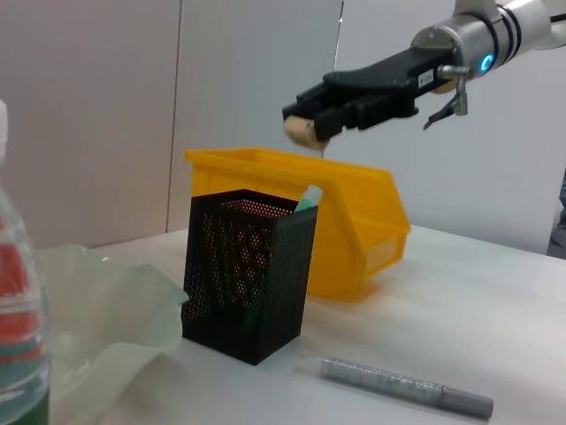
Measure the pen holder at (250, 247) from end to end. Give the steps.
Real size ≈ 13.5 cm
Edges: (233, 356), (256, 192)
Size in the image = √((256 − 233)² + (356 − 192)²) = 166 px
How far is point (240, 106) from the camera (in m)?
0.77
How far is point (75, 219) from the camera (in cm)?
58.0
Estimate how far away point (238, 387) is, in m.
0.36
